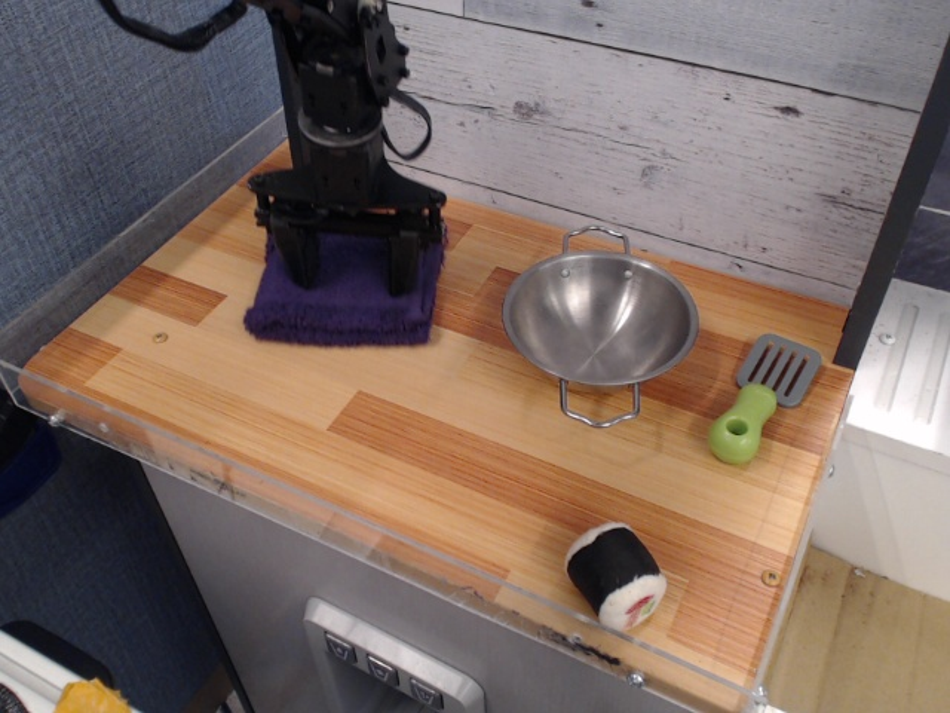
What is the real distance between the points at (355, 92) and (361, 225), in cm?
8.7
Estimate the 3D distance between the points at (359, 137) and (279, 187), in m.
0.07
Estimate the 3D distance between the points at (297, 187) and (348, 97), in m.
0.07
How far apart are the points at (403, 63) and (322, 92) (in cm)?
4.5
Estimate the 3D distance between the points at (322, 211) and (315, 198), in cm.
2.1
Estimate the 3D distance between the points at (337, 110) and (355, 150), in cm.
2.3
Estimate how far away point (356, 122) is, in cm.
41.9
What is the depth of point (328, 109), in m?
0.42
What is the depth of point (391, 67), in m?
0.42
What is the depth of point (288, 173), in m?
0.47
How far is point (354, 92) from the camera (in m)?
0.41
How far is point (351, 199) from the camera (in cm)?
45.8
